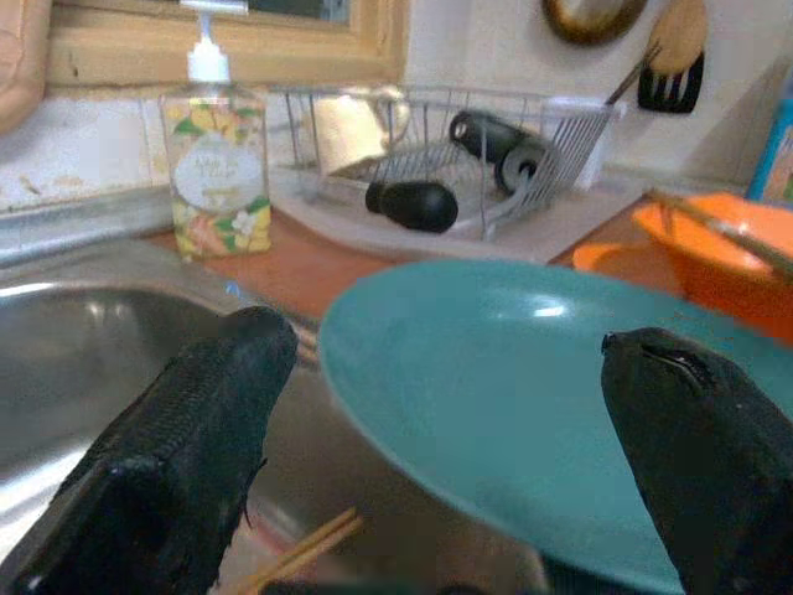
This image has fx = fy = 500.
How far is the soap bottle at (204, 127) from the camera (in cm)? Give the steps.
True size ≈ 7.1 cm
Endpoints: (165, 130), (264, 124)
Size in the image = √((264 - 165)² + (130 - 124)²) = 99 px
Distance from the camera = focal length × true size / size in the image = 500 × 7.1 / 99 = 35.9 cm
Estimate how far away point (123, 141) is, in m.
0.437
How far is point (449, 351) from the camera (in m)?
0.260
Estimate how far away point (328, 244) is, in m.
0.444
